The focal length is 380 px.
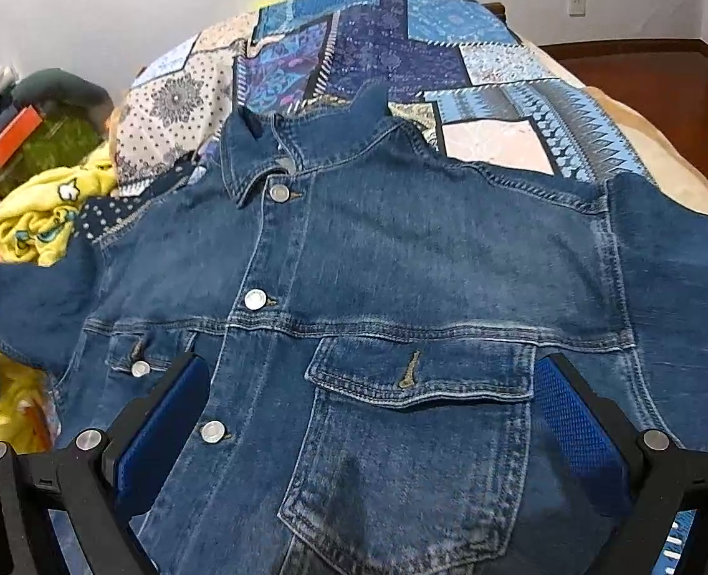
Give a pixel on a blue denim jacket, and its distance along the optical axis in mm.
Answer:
[393,288], 257 mm

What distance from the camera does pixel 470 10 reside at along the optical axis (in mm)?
569

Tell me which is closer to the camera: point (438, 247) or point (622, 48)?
point (438, 247)

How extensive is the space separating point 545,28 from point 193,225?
1653 mm

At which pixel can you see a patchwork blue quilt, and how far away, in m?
[381, 45], 0.494 m

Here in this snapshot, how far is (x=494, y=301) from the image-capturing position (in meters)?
0.23

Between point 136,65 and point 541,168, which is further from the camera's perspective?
point 136,65

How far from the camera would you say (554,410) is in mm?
95

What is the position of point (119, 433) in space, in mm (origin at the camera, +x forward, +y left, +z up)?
(71, 53, -34)

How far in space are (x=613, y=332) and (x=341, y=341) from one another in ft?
0.55

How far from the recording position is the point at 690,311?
6.57 inches

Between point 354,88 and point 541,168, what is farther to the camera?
point 354,88

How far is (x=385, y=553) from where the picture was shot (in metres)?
0.14

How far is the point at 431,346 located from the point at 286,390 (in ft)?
0.30

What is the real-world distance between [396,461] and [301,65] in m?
0.53

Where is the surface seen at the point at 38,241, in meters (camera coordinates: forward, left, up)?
(0.448, 0.491, 0.057)

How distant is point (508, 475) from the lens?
157mm

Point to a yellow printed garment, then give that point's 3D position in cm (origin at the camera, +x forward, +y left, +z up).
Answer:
(38,219), at (47.2, 52.5, 9.6)

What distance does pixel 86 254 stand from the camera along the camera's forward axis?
1.297 feet

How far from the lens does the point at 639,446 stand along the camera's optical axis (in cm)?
6.1
